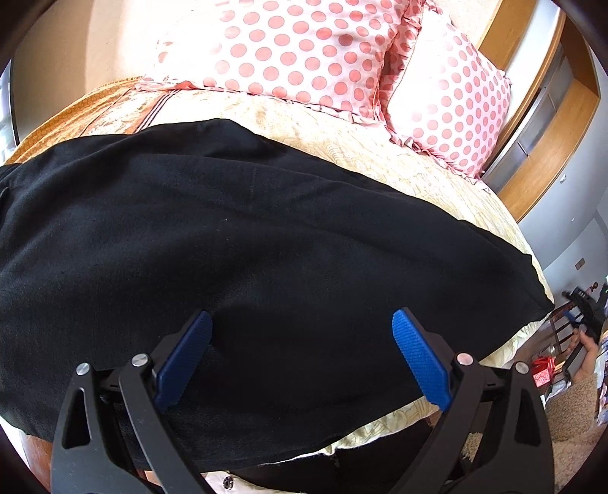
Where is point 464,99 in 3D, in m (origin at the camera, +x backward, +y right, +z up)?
(-0.373, 0.385, 0.356)

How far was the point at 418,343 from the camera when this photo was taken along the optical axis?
0.275 ft

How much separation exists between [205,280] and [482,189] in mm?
785

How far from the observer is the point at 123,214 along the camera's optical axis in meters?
0.113

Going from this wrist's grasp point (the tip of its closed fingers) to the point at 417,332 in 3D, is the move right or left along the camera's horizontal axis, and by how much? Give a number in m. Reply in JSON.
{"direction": "right", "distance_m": 0.049}

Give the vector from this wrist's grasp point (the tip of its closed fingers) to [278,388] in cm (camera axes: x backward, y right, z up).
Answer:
(2.9, -1.2, -3.6)

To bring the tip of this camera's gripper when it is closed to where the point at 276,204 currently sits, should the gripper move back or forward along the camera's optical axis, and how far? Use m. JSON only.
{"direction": "forward", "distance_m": 0.035}

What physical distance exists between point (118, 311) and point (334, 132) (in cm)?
36.5

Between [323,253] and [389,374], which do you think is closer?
[389,374]

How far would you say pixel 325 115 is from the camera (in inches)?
15.56

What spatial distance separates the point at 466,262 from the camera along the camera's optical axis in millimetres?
192

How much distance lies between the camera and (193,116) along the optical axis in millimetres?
249

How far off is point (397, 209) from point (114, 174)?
0.233m

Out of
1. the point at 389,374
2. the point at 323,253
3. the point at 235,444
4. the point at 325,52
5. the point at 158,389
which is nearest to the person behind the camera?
the point at 158,389

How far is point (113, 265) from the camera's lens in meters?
0.093

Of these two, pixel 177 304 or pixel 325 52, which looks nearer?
pixel 177 304

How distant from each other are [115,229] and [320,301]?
133 mm

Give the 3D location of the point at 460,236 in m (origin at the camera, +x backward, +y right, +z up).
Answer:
(-0.197, 0.158, 0.012)

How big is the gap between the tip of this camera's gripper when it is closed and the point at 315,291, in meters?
0.016

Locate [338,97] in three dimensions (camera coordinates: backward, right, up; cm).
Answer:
(-38.2, 6.7, 29.2)

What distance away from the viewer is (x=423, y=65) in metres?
0.359

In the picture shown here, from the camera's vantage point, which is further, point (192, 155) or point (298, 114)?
point (298, 114)

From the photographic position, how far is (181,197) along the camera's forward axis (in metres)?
0.139

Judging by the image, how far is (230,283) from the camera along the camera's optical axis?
0.126 m

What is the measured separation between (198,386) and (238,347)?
0.030 m

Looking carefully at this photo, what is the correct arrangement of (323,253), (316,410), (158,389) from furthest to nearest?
(323,253), (316,410), (158,389)

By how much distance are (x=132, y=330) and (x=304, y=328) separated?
94mm
